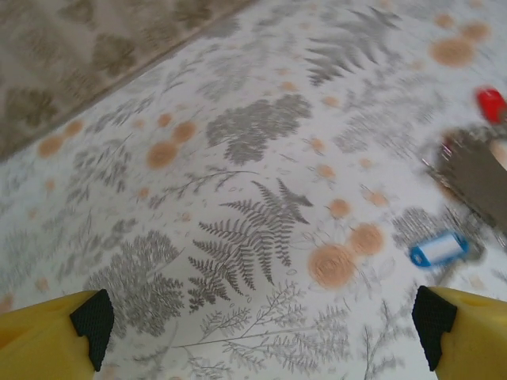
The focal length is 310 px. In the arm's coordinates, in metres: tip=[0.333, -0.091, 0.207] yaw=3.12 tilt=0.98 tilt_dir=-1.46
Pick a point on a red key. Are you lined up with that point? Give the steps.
Red key: pixel (491, 103)
Where the gripper would land if it went straight down: (308, 340)
Gap right in the image ≈ 0.208 m
Gap up in the image ≈ 0.214 m
Image right, in the arm's axes = (cos(yaw), sin(yaw)) = (cos(3.12), sin(3.12)) = (-1.000, 0.022)
Image up, in the arm's axes = (-sin(yaw), cos(yaw)) = (-0.022, -1.000)
Move = gap right · image right + gap up · image up = 0.208 · (-1.000, 0.022) + 0.214 · (-0.022, -1.000) = (-0.213, -0.209) m
Target = tip + move = (0.333, -0.091) + (-0.213, -0.209) = (0.120, -0.300) m
Length of the move = √((-0.213)² + (-0.209)²) = 0.298 m
Lined up (within 0.02 m)? 0.298 ≥ 0.02, so no
